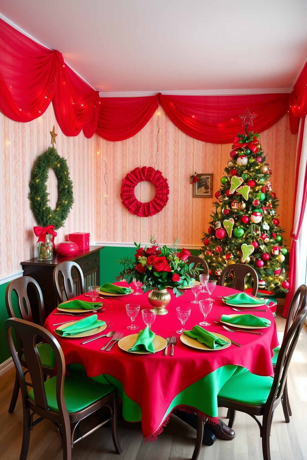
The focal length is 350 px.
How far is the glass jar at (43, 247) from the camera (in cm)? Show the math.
Opposite edges: (46, 233), (48, 260)
Actual size ≈ 27.6 cm
Size in the image = sqrt((48 - 46)^2 + (260 - 233)^2) = 27 px
Depth = focal length * actual size / size in the image = 350 * 27.6 / 27 = 357.8 cm
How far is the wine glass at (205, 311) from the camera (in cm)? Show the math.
Opposite edges: (205, 300), (205, 326)
Actual size ≈ 15.5 cm
Size in the image = 326 - 300 = 26 px
Depth = focal length * actual size / size in the image = 350 * 15.5 / 26 = 208.7 cm
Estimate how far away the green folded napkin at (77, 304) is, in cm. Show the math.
Opposite edges: (60, 304), (102, 305)
Actual size ≈ 29.0 cm
Size in the image = sqrt((102 - 60)^2 + (305 - 304)^2) = 42 px
Depth = focal length * actual size / size in the image = 350 * 29.0 / 42 = 241.7 cm
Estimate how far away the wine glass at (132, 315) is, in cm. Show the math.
Opposite edges: (132, 303), (131, 329)
Actual size ≈ 15.0 cm
Size in the image = sqrt((132 - 131)^2 + (329 - 303)^2) = 26 px
Depth = focal length * actual size / size in the image = 350 * 15.0 / 26 = 201.9 cm
